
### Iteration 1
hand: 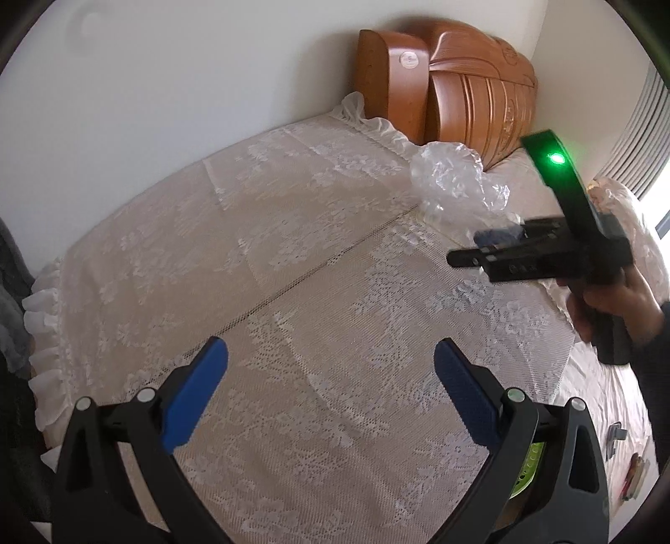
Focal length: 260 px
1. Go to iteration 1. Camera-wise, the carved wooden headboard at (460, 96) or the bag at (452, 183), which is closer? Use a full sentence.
Between the bag at (452, 183) and the carved wooden headboard at (460, 96), the nearer to the camera turns out to be the bag.
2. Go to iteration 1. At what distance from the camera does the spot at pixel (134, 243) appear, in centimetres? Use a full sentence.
The spot at pixel (134, 243) is at a depth of 26.6cm.

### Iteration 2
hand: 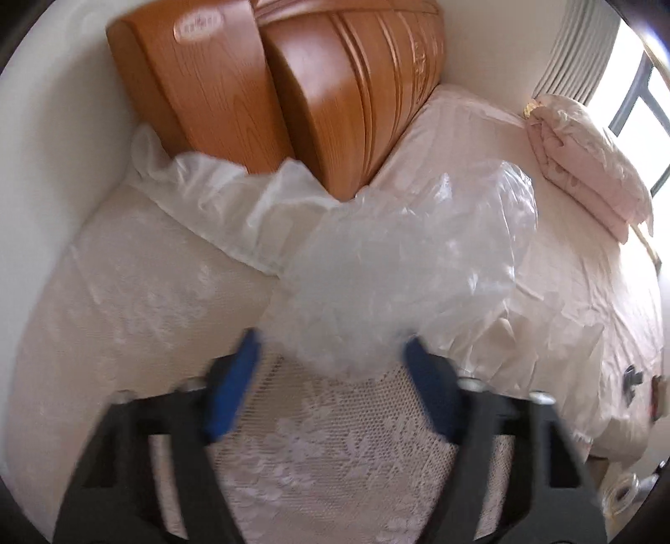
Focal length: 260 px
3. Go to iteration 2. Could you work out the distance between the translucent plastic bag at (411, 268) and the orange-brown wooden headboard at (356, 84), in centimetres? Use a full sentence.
The vector from the translucent plastic bag at (411, 268) to the orange-brown wooden headboard at (356, 84) has a length of 35.7cm.
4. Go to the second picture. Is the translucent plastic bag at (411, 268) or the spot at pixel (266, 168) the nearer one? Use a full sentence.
In the depth comparison of the translucent plastic bag at (411, 268) and the spot at pixel (266, 168), the closer one is the translucent plastic bag at (411, 268).
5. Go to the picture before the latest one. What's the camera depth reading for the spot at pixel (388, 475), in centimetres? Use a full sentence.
The estimated depth of the spot at pixel (388, 475) from the camera is 16.0cm.
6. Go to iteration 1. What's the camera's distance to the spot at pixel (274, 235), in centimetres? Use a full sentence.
The spot at pixel (274, 235) lies at roughly 27.9cm from the camera.
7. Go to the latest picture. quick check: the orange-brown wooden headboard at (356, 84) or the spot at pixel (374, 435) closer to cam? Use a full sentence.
Out of the orange-brown wooden headboard at (356, 84) and the spot at pixel (374, 435), closest to the camera is the spot at pixel (374, 435).
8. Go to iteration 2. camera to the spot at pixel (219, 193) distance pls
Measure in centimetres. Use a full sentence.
The camera depth at the spot at pixel (219, 193) is 19.2cm.
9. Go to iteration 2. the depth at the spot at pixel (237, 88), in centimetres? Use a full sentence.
The distance from the camera to the spot at pixel (237, 88) comes out to 20.4cm.
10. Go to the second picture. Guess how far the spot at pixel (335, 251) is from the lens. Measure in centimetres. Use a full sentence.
The image puts the spot at pixel (335, 251) at a depth of 15.9cm.
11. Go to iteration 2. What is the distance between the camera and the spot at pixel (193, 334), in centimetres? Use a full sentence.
The spot at pixel (193, 334) lies at roughly 14.8cm from the camera.
